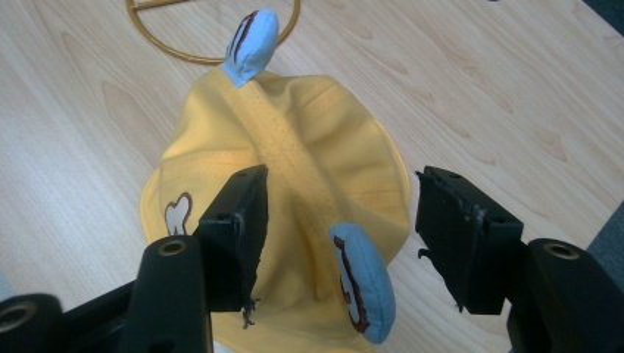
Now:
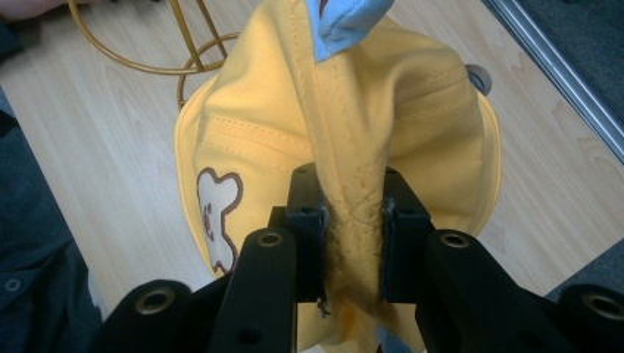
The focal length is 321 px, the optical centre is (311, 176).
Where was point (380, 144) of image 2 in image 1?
moved
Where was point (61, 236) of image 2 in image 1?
out of view
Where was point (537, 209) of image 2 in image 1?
[586, 111]
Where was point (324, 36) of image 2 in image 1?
moved
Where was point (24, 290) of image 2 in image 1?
out of view
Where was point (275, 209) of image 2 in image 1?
moved
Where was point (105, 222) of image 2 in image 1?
[17, 178]
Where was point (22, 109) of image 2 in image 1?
out of view
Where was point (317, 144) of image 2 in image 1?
moved
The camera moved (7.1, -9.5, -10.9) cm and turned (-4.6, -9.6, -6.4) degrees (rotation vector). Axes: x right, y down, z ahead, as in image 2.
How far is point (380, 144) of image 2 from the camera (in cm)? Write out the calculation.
In image 1: it moved, so can't triangulate
Depth by eye: about 8.5 cm
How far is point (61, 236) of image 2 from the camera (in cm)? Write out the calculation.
In image 1: out of view, so can't triangulate
Depth by eye: about 41.1 cm
